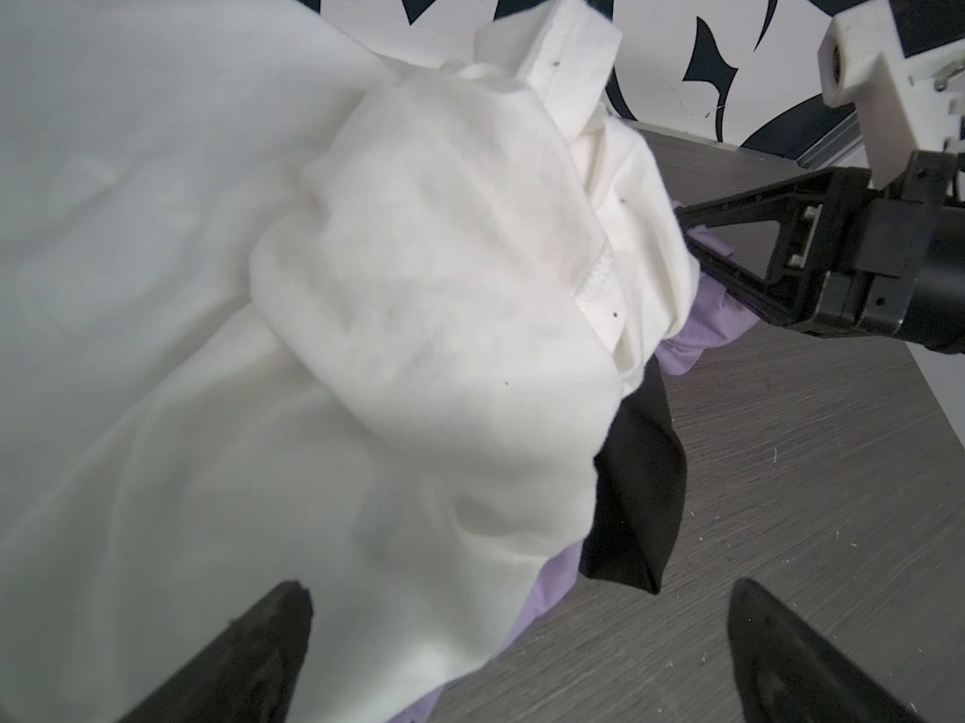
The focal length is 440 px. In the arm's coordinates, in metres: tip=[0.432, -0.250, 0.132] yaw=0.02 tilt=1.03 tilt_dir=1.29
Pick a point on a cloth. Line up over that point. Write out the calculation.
Cloth: at (243, 361)
Where the gripper would land: (387, 615)
Error right in the image ≈ -0.065 m
Error up in the image ≈ 0.057 m
Image right, in the arm's axes = (cos(yaw), sin(yaw)) = (cos(0.02), sin(0.02)) = (1.000, 0.020)
Image up, in the arm's axes = (-sin(yaw), cos(yaw)) = (-0.020, 1.000)
Move = error right × image right + error up × image up = -0.065 × (1.000, 0.020) + 0.057 × (-0.020, 1.000) = (-0.066, 0.056) m
Target = tip + move = (0.432, -0.250) + (-0.066, 0.056) = (0.366, -0.194) m
Length of the move = √((-0.066)² + 0.056²) = 0.087 m
Lined up to begin with (within 0.02 m)? 0.087 ≥ 0.02, so no
